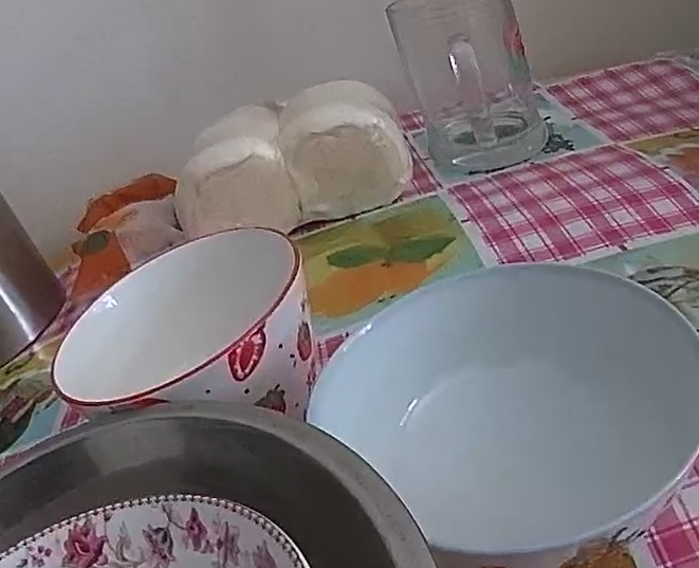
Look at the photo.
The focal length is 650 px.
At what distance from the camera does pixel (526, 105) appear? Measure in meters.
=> 0.412
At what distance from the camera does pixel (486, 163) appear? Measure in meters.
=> 0.422
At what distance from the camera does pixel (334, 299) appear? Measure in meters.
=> 0.333
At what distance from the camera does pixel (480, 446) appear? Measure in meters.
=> 0.193
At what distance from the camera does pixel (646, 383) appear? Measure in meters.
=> 0.177
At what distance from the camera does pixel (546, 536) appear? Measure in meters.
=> 0.159
